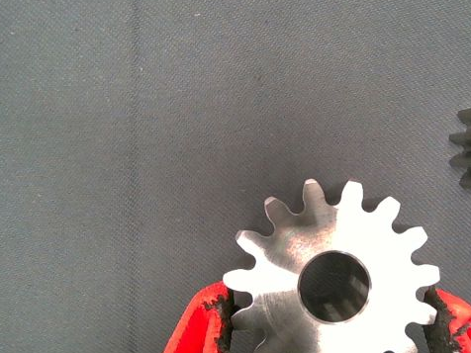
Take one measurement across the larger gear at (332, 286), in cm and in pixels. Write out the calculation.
Physical span ≈ 4.1 cm
Endpoints: (232, 322), (409, 259)
Apparent span = √((409 − 232)² + (322 − 259)²) = 188 px
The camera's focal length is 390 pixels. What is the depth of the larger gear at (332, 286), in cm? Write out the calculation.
Distance = focal length × physical span / apparent span = 390 × 4.1 / 188 = 8.5 cm
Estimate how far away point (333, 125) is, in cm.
12.8
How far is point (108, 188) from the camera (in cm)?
12.4
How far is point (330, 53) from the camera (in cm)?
12.5
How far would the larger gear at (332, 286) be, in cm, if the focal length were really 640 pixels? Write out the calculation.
Distance = focal length × physical span / apparent span = 640 × 4.1 / 188 = 14.0 cm
